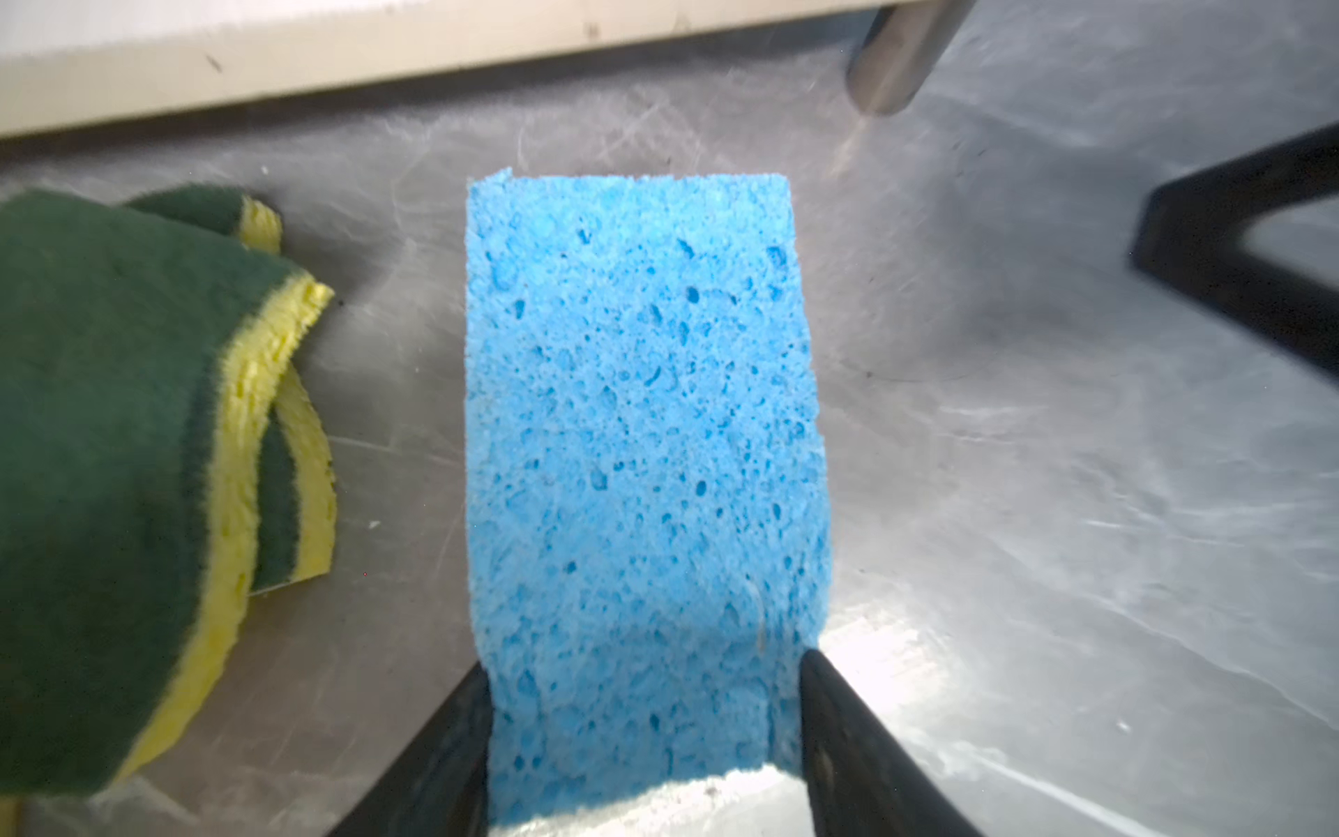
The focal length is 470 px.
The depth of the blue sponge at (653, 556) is 3.6 inches.
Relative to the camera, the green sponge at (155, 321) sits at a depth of 4.0 inches.
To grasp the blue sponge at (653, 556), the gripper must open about 2.8 inches.
